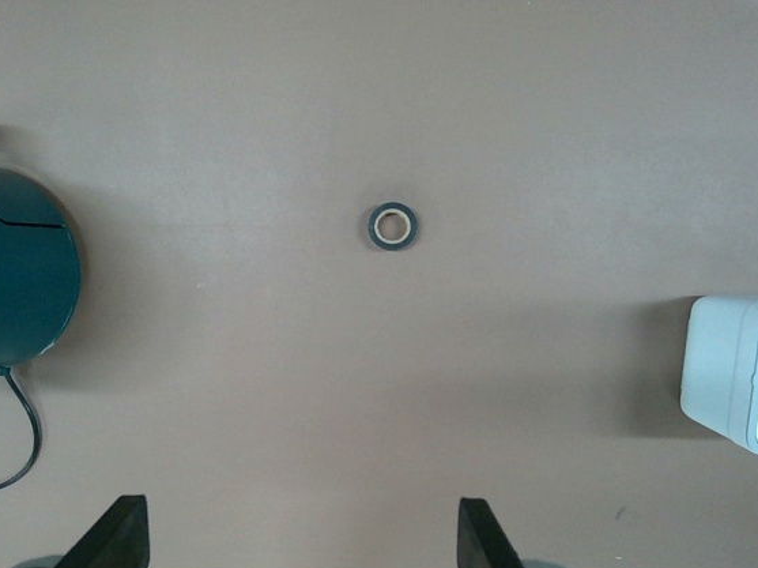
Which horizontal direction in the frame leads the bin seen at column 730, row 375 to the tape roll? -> Left.
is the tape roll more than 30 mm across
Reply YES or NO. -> YES.
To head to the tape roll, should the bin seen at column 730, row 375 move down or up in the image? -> Up.
